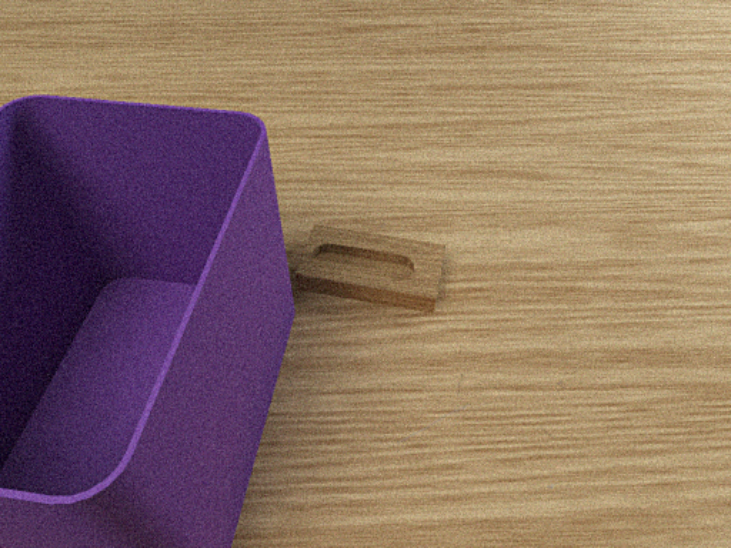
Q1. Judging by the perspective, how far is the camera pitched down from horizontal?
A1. 50°

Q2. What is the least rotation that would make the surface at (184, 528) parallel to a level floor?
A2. 90°

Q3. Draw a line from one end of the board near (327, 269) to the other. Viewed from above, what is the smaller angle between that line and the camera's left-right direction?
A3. 12°

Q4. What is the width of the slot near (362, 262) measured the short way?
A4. 21 millimeters

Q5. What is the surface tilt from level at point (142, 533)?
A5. 90°

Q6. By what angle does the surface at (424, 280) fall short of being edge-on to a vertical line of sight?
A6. 90°

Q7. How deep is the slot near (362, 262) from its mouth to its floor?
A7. 8 millimeters

